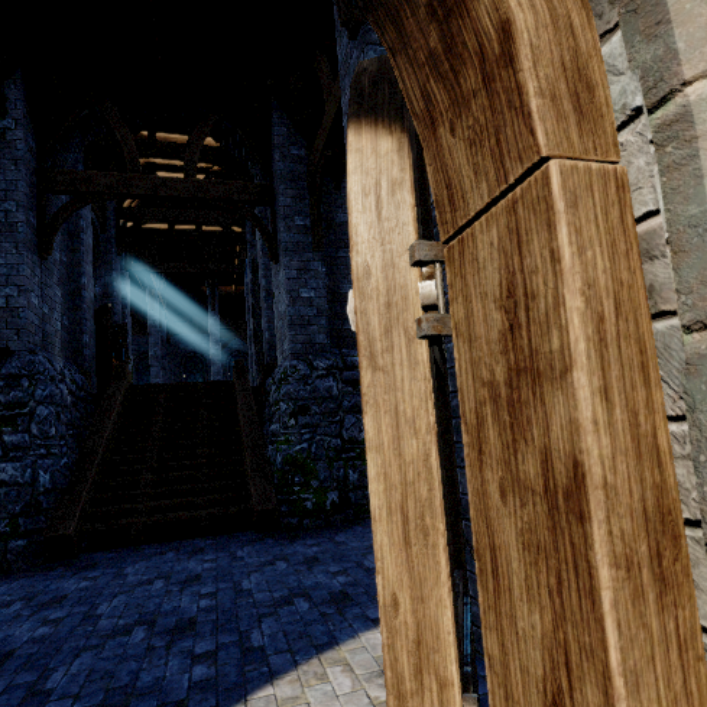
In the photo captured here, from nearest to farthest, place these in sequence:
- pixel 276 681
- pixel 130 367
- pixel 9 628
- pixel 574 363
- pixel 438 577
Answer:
pixel 574 363 → pixel 438 577 → pixel 276 681 → pixel 9 628 → pixel 130 367

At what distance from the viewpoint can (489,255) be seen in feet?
3.41

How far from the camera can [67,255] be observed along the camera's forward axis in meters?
11.4

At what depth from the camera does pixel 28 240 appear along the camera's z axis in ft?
26.9

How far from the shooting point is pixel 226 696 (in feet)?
9.56

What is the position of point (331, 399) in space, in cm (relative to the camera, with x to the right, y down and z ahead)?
(-42, 91, 876)

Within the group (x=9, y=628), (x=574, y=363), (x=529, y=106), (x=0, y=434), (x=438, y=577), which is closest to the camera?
(x=574, y=363)

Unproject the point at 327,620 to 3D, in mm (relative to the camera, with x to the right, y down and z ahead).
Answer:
(-235, 2418, 3993)

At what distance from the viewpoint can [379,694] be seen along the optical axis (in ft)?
9.22

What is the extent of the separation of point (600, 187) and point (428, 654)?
1143 mm

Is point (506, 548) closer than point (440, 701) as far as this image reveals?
Yes

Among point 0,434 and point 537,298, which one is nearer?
point 537,298

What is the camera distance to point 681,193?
805mm

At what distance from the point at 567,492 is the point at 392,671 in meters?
0.74

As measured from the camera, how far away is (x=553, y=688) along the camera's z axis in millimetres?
848

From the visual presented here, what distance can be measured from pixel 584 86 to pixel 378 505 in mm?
1034

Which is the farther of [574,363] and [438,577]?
[438,577]

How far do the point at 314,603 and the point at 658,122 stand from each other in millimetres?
4702

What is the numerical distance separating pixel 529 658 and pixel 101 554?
807 cm

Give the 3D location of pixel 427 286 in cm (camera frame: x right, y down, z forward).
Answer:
(20, -17, 125)

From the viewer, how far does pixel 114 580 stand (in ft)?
18.7

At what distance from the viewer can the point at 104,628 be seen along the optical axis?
4.19 m

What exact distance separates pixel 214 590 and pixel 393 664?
461 centimetres
